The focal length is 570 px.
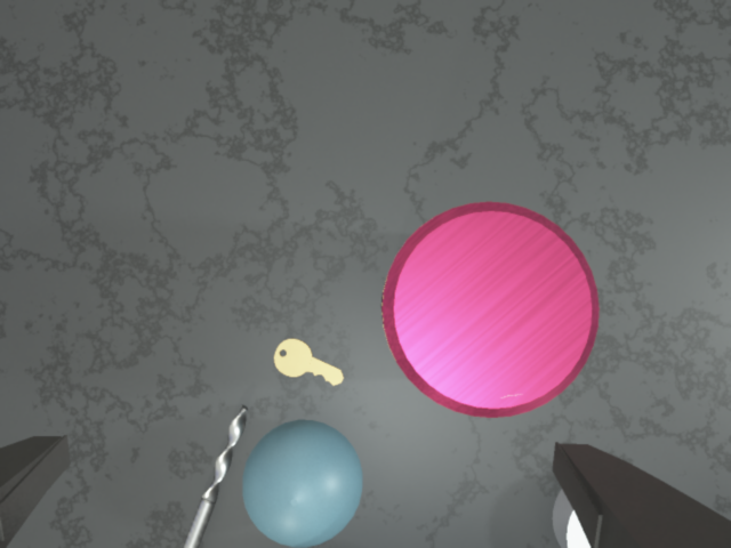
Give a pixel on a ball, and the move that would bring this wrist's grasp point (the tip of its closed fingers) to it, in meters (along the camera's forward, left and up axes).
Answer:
[302,483], offset (0.126, 0.016, -0.053)

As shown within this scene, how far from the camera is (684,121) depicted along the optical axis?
11.85 inches

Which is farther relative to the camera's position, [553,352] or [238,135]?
[238,135]

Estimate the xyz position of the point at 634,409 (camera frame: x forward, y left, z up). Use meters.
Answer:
(0.294, -0.140, -0.070)

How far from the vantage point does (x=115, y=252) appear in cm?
30.5

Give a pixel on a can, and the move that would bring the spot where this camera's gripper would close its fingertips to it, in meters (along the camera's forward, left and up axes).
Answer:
(490, 309), offset (0.074, -0.053, 0.024)

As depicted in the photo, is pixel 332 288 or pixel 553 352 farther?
pixel 332 288

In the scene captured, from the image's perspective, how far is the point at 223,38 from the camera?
1.015 feet

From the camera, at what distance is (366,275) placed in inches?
11.86

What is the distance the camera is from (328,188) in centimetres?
30.4

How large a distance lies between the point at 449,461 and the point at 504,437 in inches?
1.23

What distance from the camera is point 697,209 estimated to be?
29.9 centimetres

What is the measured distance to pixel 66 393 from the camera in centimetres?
30.2

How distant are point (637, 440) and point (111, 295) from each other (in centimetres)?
28.8

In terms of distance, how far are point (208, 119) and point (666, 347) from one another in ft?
0.89

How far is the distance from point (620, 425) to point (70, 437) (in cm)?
29.0

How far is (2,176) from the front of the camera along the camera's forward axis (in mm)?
309

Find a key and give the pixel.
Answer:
(304, 362)

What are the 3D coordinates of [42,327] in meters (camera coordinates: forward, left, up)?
(0.304, 0.174, -0.029)
